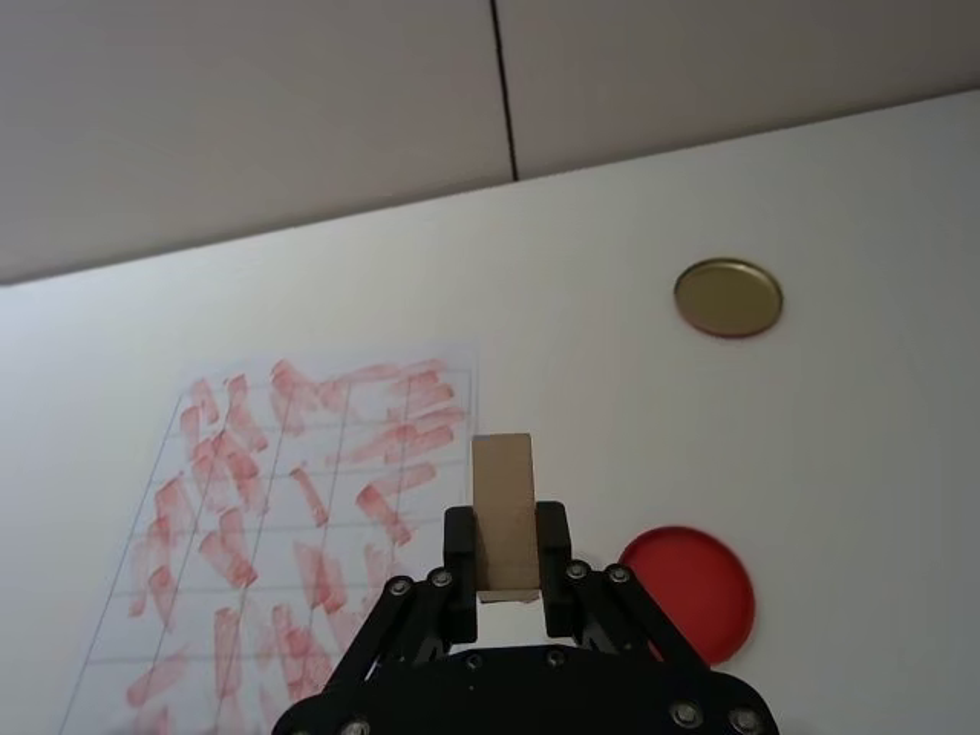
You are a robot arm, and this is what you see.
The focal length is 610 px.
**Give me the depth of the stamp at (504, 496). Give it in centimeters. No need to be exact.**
about 16 centimeters

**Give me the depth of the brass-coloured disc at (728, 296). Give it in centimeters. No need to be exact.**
about 39 centimeters

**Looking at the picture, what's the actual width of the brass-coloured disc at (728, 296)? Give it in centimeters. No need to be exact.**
about 7 centimeters

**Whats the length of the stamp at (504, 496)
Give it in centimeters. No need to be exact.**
about 4 centimeters

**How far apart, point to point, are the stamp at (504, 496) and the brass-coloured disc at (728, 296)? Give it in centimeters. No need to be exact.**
about 28 centimeters

